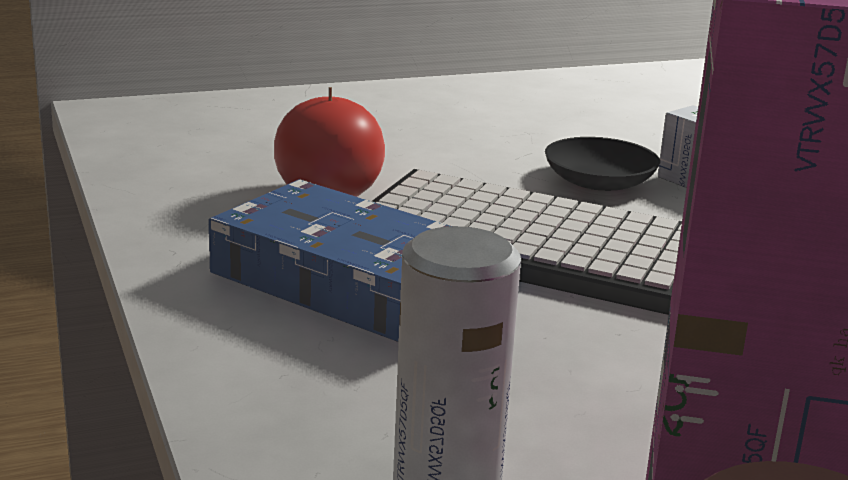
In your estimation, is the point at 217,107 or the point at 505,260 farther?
the point at 217,107

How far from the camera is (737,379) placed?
0.453 m

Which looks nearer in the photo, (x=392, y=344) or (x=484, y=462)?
(x=484, y=462)

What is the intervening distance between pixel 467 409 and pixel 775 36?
229 mm

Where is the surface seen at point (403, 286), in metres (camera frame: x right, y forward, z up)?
(-0.009, 0.549, -0.021)

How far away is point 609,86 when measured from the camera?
125.7 cm

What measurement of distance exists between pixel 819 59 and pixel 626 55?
94.9 centimetres

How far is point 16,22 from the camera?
391.6 cm

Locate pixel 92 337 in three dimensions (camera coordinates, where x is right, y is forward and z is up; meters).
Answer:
(-0.334, 1.242, -0.098)

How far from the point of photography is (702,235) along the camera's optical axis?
0.433 metres

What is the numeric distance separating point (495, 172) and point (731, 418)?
22.53 inches

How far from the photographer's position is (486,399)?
1.825ft

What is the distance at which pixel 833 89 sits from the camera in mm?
405

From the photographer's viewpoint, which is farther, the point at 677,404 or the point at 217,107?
the point at 217,107

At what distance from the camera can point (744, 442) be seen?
46.3cm

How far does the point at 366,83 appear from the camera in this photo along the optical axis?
1.229 metres

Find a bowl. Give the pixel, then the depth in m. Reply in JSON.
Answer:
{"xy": [601, 162], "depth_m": 1.033}

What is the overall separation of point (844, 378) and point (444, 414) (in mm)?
182
